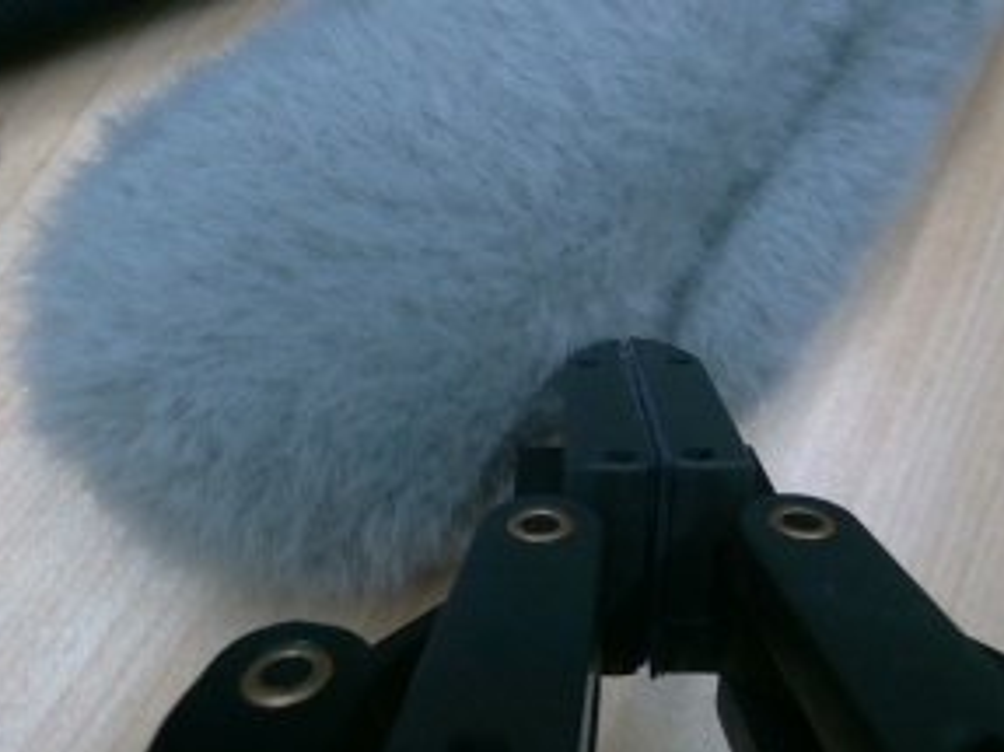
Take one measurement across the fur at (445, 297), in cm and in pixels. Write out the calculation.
Actual size ≈ 12.3 cm
Edge pixels: (26, 297), (834, 297)
Size in the image = 834 − 26 = 808 px
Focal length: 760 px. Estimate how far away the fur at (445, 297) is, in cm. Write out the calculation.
Distance from the camera = focal length × actual size ÷ size in the image = 760 × 12.3 ÷ 808 = 11.6 cm
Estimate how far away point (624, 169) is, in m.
0.125
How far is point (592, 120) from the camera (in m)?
0.126
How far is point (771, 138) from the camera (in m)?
0.138
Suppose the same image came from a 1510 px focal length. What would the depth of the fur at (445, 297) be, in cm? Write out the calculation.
Distance from the camera = focal length × actual size ÷ size in the image = 1510 × 12.3 ÷ 808 = 23.0 cm
